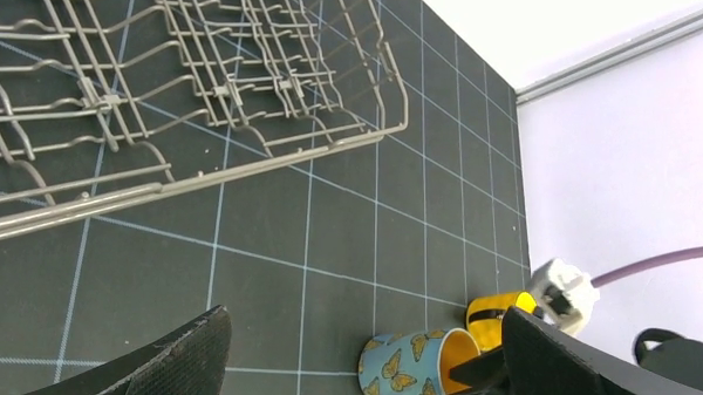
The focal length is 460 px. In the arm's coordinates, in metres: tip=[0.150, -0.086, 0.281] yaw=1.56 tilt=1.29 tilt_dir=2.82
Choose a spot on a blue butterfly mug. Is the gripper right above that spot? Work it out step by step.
Blue butterfly mug: pixel (404, 368)
Spot straight below the gripper: (92, 356)
Error right in the image ≈ 0.269 m
Error up in the image ≈ -0.001 m
Image right, in the arm's axes = (cos(yaw), sin(yaw)) = (cos(1.56), sin(1.56)) = (0.011, 1.000)
Image up, in the arm's axes = (-sin(yaw), cos(yaw)) = (-1.000, 0.011)
Move = error right × image right + error up × image up = 0.269 × (0.011, 1.000) + (-0.001) × (-1.000, 0.011) = (0.004, 0.269) m
Goal = tip + move = (0.150, -0.086) + (0.004, 0.269) = (0.154, 0.183) m
Length of the move = √(0.004² + 0.269²) = 0.269 m
Lined up (within 0.02 m)? 0.269 ≥ 0.02, so no
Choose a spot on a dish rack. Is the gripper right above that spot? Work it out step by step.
Dish rack: pixel (274, 62)
Spot straight below the gripper: (92, 356)
Error right in the image ≈ 0.124 m
Error up in the image ≈ 0.315 m
Image right, in the arm's axes = (cos(yaw), sin(yaw)) = (cos(1.56), sin(1.56)) = (0.011, 1.000)
Image up, in the arm's axes = (-sin(yaw), cos(yaw)) = (-1.000, 0.011)
Move = error right × image right + error up × image up = 0.124 × (0.011, 1.000) + 0.315 × (-1.000, 0.011) = (-0.314, 0.127) m
Goal = tip + move = (0.150, -0.086) + (-0.314, 0.127) = (-0.164, 0.041) m
Length of the move = √((-0.314)² + 0.127²) = 0.339 m
Lined up (within 0.02 m)? 0.339 ≥ 0.02, so no
